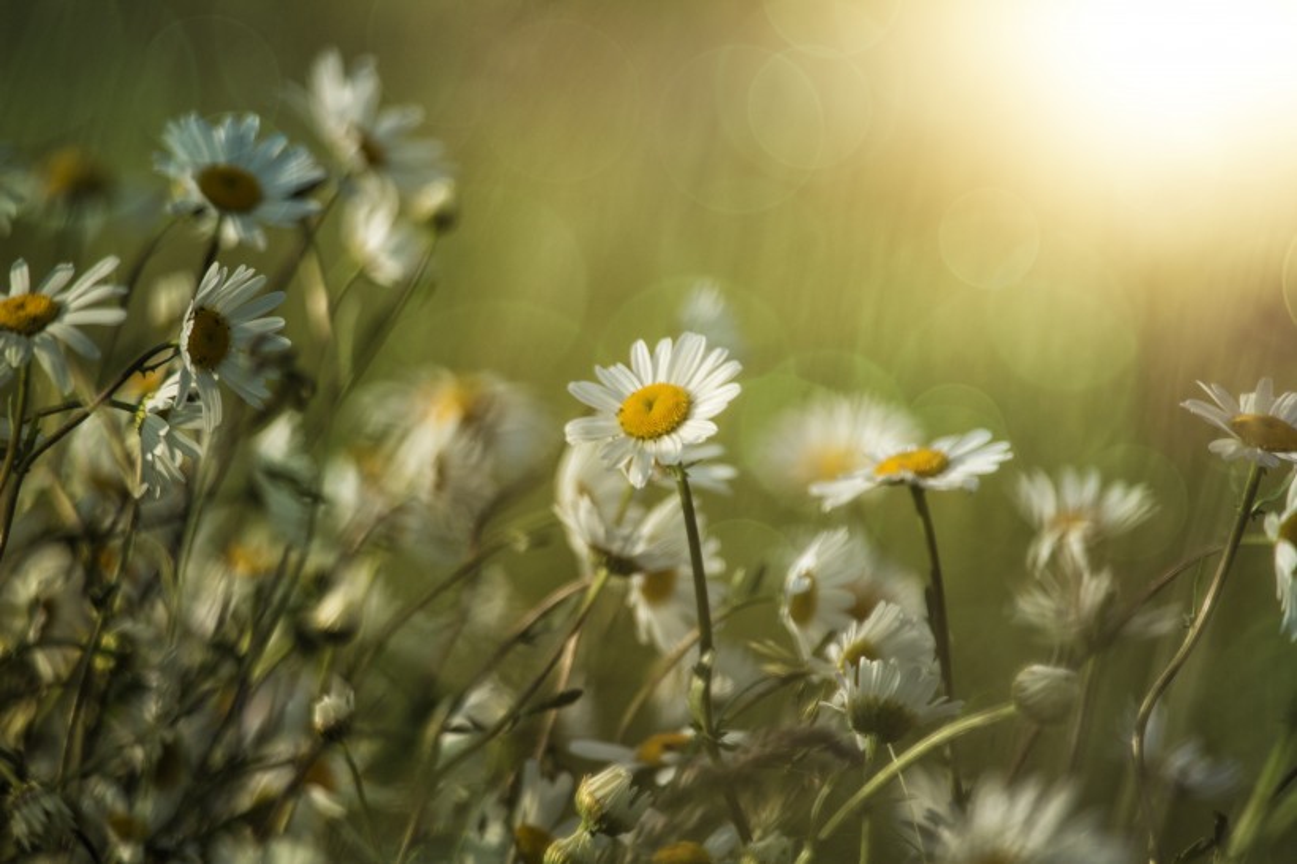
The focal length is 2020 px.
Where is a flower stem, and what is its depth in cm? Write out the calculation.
Position in the image: (1185, 654)
Endpoints: (1150, 863), (1255, 464)
Apparent size = √((1255 − 1150)² + (863 − 464)²) = 413 px
Physical size ≈ 8.3 cm
Depth = focal length × physical size ÷ apparent size = 2020 × 8.3 ÷ 413 = 40.6 cm
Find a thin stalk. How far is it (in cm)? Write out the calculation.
Position in the image: (706, 652)
Endpoints: (680, 466), (744, 842)
Apparent size = √((744 − 680)² + (842 − 466)²) = 381 px
Physical size ≈ 7.9 cm
Depth = focal length × physical size ÷ apparent size = 2020 × 7.9 ÷ 381 = 41.9 cm
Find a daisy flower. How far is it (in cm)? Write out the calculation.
Position in the image: (921, 467)
Endpoints: (812, 491), (1008, 448)
Apparent size = √((1008 − 812)² + (491 − 448)²) = 201 px
Physical size ≈ 4.7 cm
Depth = focal length × physical size ÷ apparent size = 2020 × 4.7 ÷ 201 = 47.2 cm
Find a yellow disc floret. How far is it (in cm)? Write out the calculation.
Position in the image: (913, 464)
Endpoints: (873, 470), (949, 458)
Apparent size = √((949 − 873)² + (470 − 458)²) = 77 px
Physical size ≈ 1.8 cm
Depth = focal length × physical size ÷ apparent size = 2020 × 1.8 ÷ 77 = 47.2 cm
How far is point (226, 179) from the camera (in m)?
0.513
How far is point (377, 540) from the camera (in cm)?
57.5
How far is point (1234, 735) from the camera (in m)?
0.583
